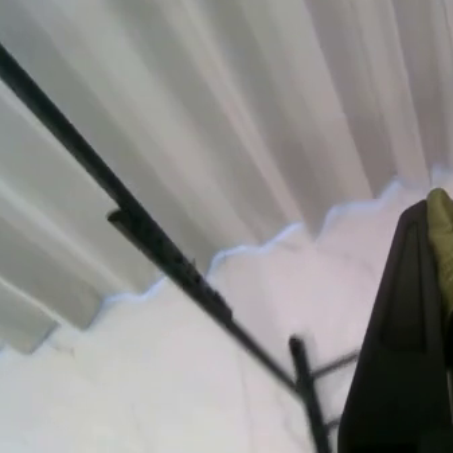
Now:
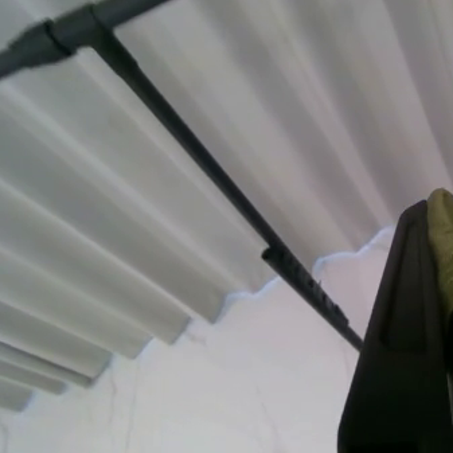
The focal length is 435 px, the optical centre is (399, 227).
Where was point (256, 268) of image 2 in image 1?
[143, 265]
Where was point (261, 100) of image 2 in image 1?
[148, 63]
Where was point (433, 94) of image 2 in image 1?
[347, 78]
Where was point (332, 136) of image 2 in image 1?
[234, 114]
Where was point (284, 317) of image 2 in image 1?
[173, 322]
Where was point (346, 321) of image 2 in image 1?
[226, 310]
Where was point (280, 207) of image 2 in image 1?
[172, 194]
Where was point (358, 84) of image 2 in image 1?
[264, 57]
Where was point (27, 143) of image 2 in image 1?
out of view
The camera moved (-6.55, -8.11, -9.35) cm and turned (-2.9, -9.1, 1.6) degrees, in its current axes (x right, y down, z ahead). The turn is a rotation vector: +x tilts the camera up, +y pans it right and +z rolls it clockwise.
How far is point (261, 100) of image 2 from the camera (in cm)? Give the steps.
Same point in image 1: (148, 63)
Lens distortion: too large to triangulate
Depth ≈ 115.2 cm
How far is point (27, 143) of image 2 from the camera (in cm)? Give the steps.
Same point in image 1: out of view, so can't triangulate
Depth ≈ 107.0 cm
